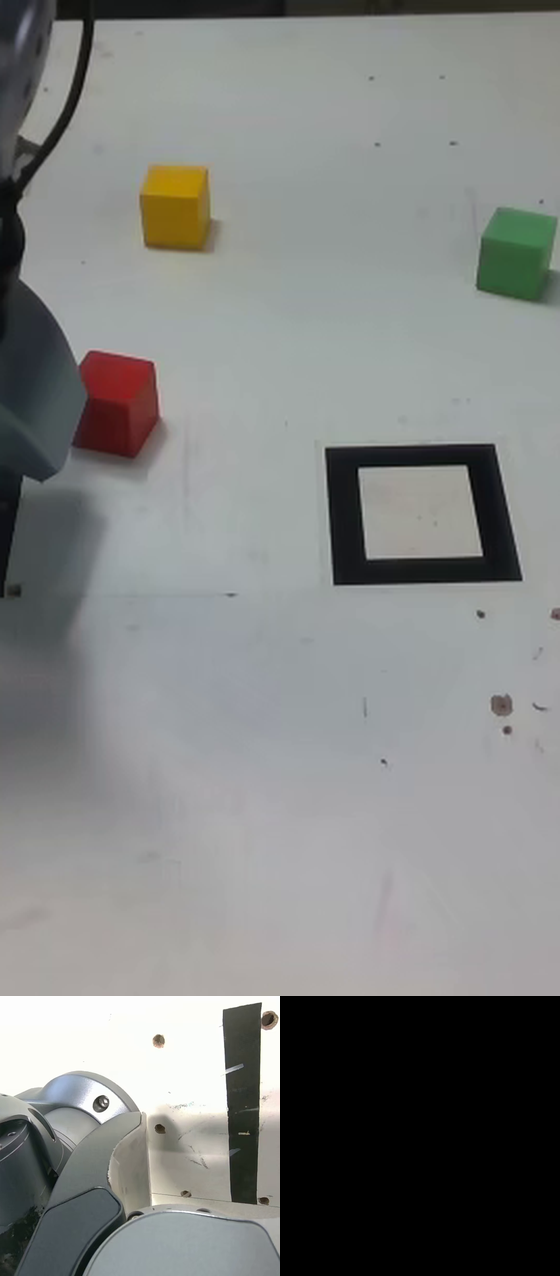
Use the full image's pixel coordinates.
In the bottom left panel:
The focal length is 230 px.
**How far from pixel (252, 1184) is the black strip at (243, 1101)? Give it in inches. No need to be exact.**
3

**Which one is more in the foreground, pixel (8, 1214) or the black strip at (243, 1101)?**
pixel (8, 1214)

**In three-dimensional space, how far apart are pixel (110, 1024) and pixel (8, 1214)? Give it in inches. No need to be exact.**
5

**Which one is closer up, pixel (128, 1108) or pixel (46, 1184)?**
pixel (46, 1184)

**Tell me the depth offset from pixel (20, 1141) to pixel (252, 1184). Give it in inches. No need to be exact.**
3

